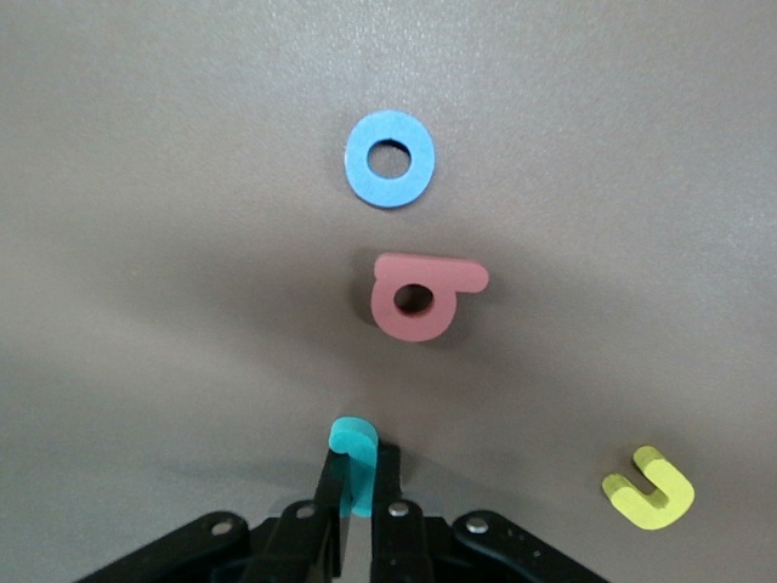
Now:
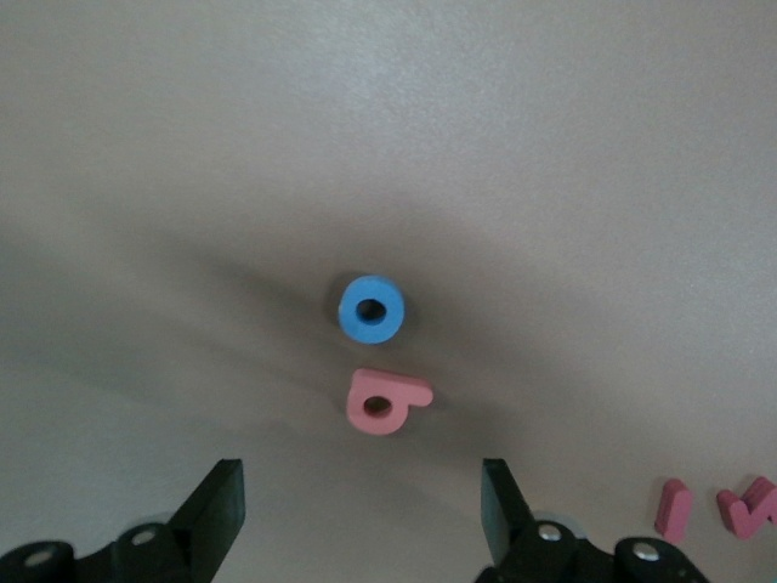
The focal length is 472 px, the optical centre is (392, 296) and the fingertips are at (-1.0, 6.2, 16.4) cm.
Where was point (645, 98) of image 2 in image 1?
out of view
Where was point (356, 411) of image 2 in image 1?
[385, 309]
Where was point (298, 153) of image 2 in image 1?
out of view
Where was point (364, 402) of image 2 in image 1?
[396, 295]
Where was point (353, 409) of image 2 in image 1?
[382, 308]
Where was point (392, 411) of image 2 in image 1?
[435, 304]
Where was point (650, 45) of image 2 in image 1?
out of view
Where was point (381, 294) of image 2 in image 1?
[400, 130]
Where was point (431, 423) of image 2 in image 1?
[489, 322]
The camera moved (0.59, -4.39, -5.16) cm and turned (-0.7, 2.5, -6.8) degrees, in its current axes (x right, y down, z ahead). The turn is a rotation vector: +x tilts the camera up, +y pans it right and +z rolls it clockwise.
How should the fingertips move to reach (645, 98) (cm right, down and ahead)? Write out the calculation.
In image 1: out of view, so can't triangulate
Estimated depth ≈ 16.4 cm
Right of the camera ≈ 8.9 cm
Down from the camera ≈ -7.0 cm
Offset = (right, down, depth) − fingertips = (8.9, -7.0, 16.4) − (-1.0, 6.2, 16.4) = (9.9, -13.2, 0.0) cm
Would closing now pinch that exact spot? no
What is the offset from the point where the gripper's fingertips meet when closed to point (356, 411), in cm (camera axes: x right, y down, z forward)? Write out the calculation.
In image 1: (385, 309)
Lens distortion: small
Corrected for the turn = (385, 309) rotated by (0.7, -2.5, 6.8) degrees = (363, 301)
Disparity in y = 301 − 411 = -110 px
Pixels from centre = 301 − 296 = 5 px
Depth = (focal length × move down − pixels from centre × move ahead) ÷ disparity = (472 × (-4.39) − 5 × (-5.16)) ÷ (-110) = (-2072.08 − (-25.8)) ÷ (-110) = -2046.28 ÷ (-110) = 18.6 cm
Right of the camera = (x − centre x) × depth ÷ focal length = (356 − 392) × 18.6 ÷ 472 = -1.4 cm
Down from the camera = (y − centre y) × depth ÷ focal length = (411 − 296) × 18.6 ÷ 472 = 4.5 cm
Offset = (right, down, depth) − fingertips = (-1.4, 4.5, 18.6) − (-1.0, 6.2, 16.4) = (-0.4, -1.7, 2.2) cm
Would closing now pinch that exact spot? no
